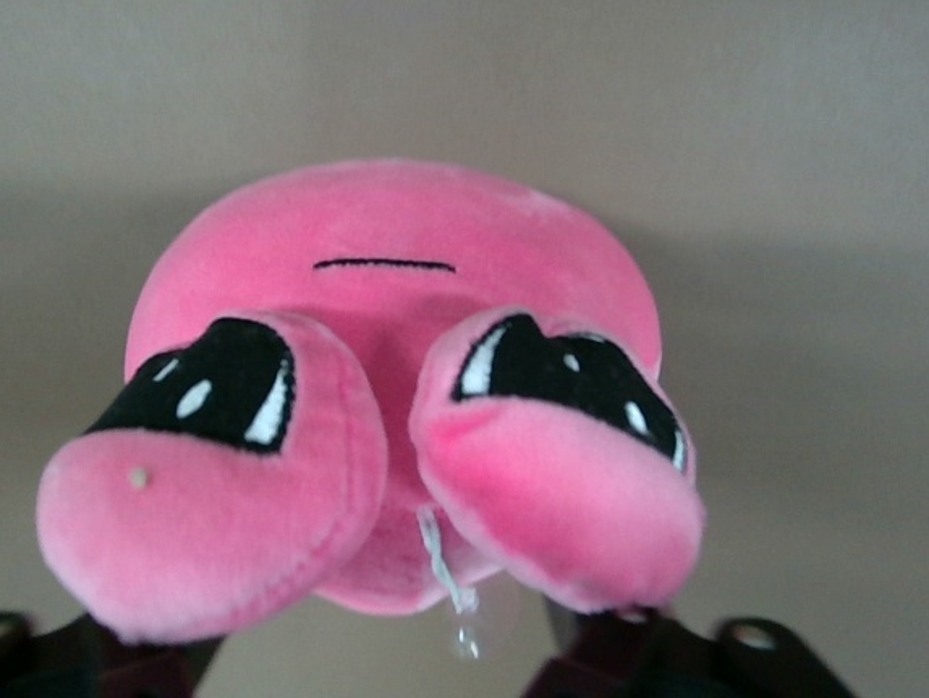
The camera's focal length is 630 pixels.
Estimate the toy's real width, not how big it looks in the image. I need it in centimetres.
11.9cm.
Guess how far the toy is from the lens. I need it in centimetres.
15.2cm.
